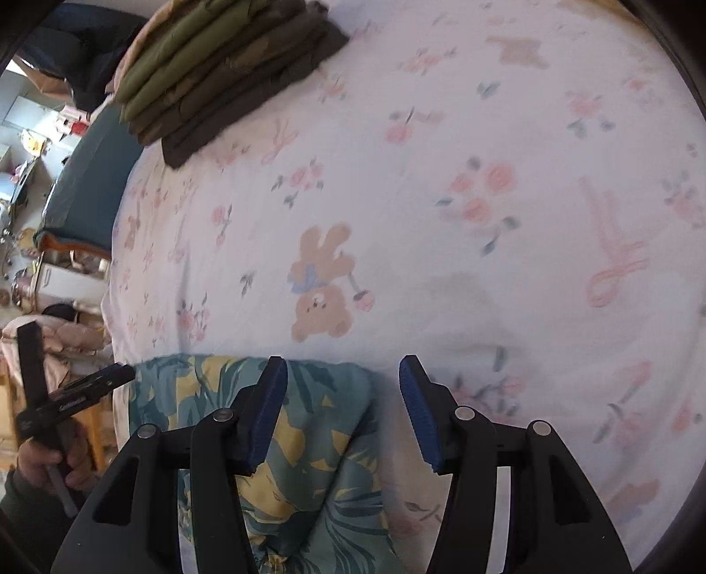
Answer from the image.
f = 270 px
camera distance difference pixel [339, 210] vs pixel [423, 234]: 3.4 centimeters
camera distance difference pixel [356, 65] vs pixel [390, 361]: 6.4 centimeters
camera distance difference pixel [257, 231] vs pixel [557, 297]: 11.6 centimeters
